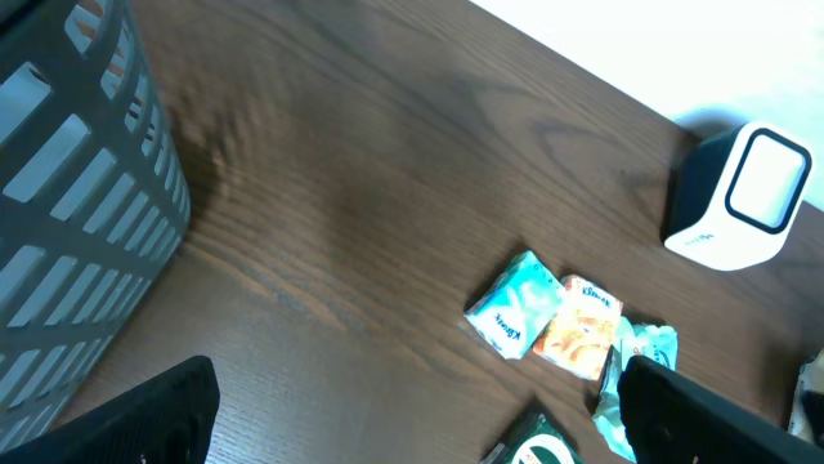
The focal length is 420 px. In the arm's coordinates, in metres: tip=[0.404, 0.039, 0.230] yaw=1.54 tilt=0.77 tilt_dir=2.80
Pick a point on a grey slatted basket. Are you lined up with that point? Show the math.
Grey slatted basket: pixel (95, 206)
Spot straight below the gripper: (323, 357)
Offset right in the picture ~ -0.107 m
Offset up in the picture ~ 0.060 m
Picture right, in the arm's axes = (cos(yaw), sin(yaw)) = (cos(1.54), sin(1.54)) = (0.031, 1.000)
Picture up, in the arm's axes = (-sin(yaw), cos(yaw)) = (-1.000, 0.031)
Move = offset right * picture right + offset up * picture up = -0.107 * (0.031, 1.000) + 0.060 * (-1.000, 0.031) = (-0.063, -0.105) m
Goal = tip + move = (0.404, 0.039) + (-0.063, -0.105) = (0.341, -0.066) m
Length of the move = sqrt((-0.063)**2 + (-0.105)**2) = 0.122 m
Lined up (within 0.02 m)? 0.122 >= 0.02, so no
